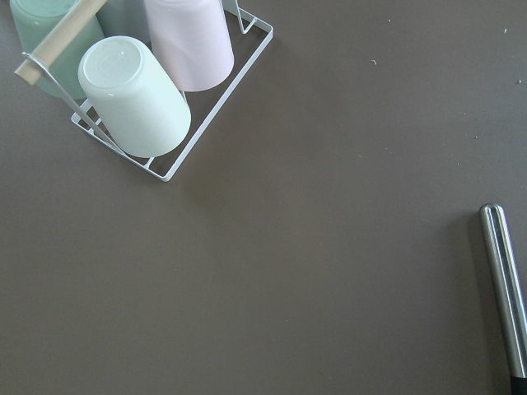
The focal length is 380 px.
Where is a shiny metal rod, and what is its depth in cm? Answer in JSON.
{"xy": [509, 296], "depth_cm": 38.4}
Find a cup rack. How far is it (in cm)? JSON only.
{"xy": [163, 166], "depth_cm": 43.5}
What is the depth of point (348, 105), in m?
0.46
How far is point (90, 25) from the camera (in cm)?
32.1
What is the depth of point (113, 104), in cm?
28.7
